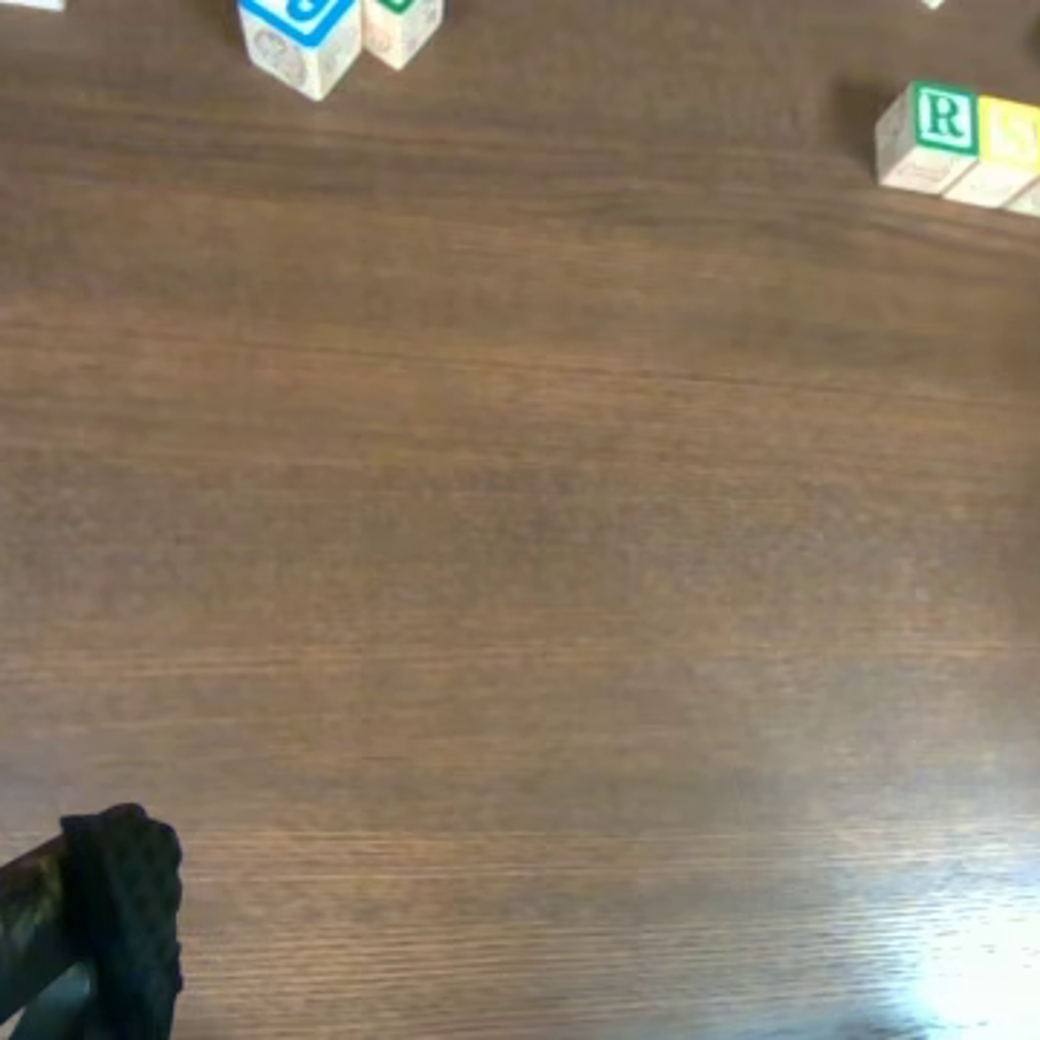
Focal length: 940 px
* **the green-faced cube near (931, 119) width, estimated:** 4.0 cm
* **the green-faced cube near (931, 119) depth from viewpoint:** 37.6 cm
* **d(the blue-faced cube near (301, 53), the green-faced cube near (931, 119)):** 24.0 cm
